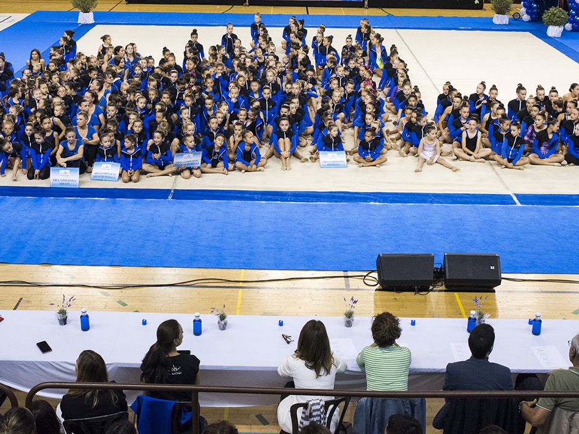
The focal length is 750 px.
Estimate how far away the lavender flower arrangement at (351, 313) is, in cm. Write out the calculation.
Edges: (352, 296), (346, 327)
Actual size ~ 26.4 cm
Size in the image = sqrt((352 - 346)**2 + (327 - 296)**2) = 32 px
Distance from the camera = focal length * actual size / size in the image = 750 * 26.4 / 32 = 618.8 cm
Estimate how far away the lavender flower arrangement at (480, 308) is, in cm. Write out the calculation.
Edges: (480, 296), (482, 323)
Actual size ~ 28.9 cm
Size in the image = sqrt((482 - 480)**2 + (323 - 296)**2) = 27 px
Distance from the camera = focal length * actual size / size in the image = 750 * 28.9 / 27 = 802.8 cm
